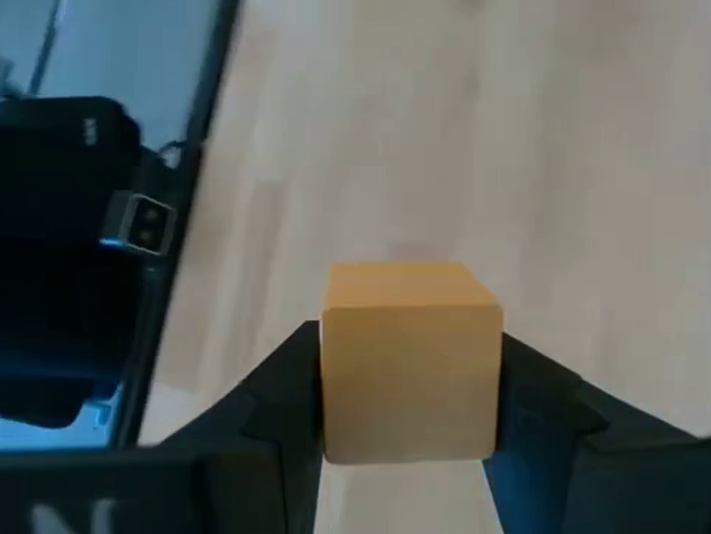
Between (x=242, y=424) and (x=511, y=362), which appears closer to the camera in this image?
(x=242, y=424)

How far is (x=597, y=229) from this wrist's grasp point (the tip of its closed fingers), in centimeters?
24.2

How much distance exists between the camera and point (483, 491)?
0.292 meters

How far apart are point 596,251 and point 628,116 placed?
91 millimetres

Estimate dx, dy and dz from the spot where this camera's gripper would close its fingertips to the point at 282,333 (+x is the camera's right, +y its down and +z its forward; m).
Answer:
(-0.065, 0.032, 0.258)

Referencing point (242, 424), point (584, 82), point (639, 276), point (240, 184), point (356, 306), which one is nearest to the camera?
point (242, 424)

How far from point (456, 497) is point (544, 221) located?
18.3 cm

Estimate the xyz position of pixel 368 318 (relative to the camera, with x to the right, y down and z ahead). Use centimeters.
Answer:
(0.2, 0.9, 8.2)

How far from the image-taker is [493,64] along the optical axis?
350 millimetres

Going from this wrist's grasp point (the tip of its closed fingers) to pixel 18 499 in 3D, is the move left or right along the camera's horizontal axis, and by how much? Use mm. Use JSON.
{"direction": "left", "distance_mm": 34}

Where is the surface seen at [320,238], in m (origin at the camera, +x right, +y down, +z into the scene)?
(-0.027, -0.022, 0.373)

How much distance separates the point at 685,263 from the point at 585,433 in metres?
0.273

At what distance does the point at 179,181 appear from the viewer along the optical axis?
0.432 m

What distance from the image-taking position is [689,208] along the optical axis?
285mm

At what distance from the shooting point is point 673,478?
48mm

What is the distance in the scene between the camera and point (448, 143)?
350 millimetres

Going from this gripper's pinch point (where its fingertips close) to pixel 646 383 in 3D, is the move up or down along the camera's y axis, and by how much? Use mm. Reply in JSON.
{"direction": "down", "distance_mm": 48}

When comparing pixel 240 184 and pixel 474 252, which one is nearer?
pixel 474 252

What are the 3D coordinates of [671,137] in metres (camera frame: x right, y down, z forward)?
(0.195, -0.080, 0.297)

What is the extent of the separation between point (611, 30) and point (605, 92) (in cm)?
4.6

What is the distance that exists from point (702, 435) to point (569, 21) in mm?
276

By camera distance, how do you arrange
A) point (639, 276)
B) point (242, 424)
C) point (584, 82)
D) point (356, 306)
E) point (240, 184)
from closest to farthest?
point (242, 424)
point (356, 306)
point (639, 276)
point (584, 82)
point (240, 184)

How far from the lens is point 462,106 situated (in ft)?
1.158

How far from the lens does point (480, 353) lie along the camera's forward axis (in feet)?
0.274

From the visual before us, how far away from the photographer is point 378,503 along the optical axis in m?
0.313

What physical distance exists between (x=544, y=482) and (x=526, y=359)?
0.070 ft

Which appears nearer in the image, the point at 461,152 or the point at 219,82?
the point at 461,152
